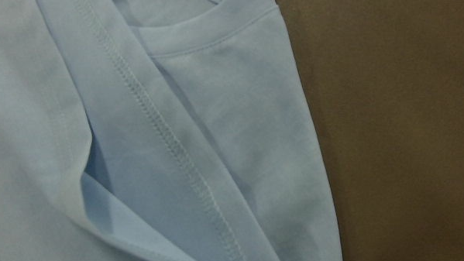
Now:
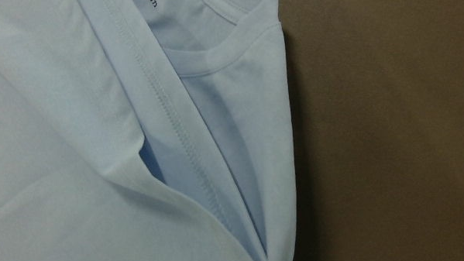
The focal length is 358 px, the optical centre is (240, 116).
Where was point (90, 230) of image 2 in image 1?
[18, 246]
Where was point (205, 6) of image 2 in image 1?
out of view
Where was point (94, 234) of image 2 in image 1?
[24, 251]
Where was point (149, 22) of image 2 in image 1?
out of view
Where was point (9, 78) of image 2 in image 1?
out of view
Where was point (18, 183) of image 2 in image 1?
out of view
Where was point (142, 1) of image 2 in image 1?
out of view
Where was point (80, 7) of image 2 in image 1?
out of view
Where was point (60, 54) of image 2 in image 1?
out of view
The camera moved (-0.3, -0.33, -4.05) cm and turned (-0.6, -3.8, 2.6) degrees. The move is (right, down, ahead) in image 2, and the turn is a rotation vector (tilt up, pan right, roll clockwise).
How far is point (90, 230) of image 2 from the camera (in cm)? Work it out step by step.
Match in image 1: (18, 246)
Lens distortion: small
Without the rotation = (18, 246) rotated by (0.6, 3.8, -2.6) degrees = (56, 246)
Parallax in x = 56 - 90 = -34 px
Pixels from centre = 56 - 240 = -184 px
Depth = (focal length * move right - pixels from centre * move ahead) / parallax = (358 * (-0.3) - (-184) * (-4.05)) / (-34) = (-107.4 - 745.2) / (-34) = -852.6 / (-34) = 25.1 cm
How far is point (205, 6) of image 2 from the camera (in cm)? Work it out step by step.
Match in image 1: out of view, so can't triangulate
Depth ≈ 23.9 cm
